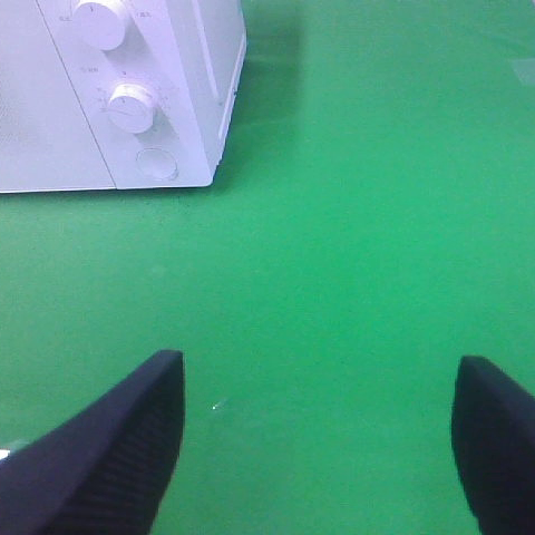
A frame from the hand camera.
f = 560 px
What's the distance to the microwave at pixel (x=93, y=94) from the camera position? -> Looking through the camera, the microwave at pixel (x=93, y=94) is about 45.1cm away.
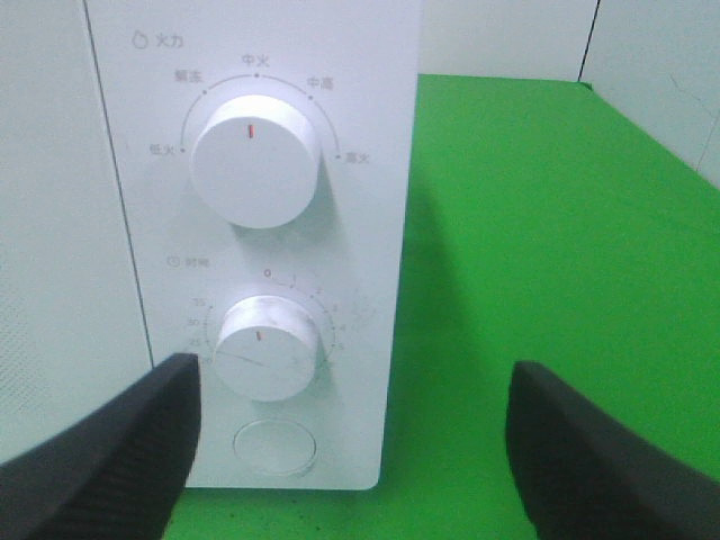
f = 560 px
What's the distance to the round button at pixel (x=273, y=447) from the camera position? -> Looking through the camera, the round button at pixel (x=273, y=447) is about 23.7cm away.
